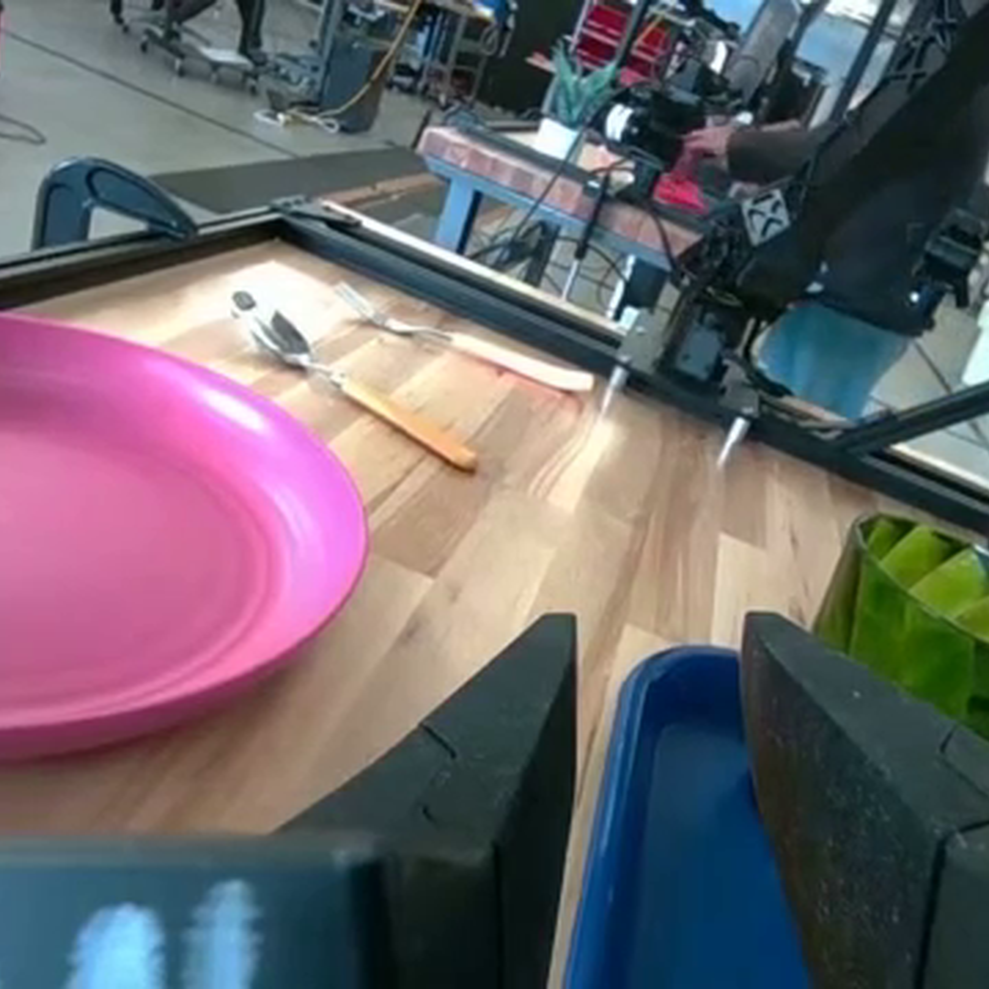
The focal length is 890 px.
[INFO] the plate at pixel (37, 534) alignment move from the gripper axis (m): left 0.222 / down 0.071
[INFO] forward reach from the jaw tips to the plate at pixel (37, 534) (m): 0.215
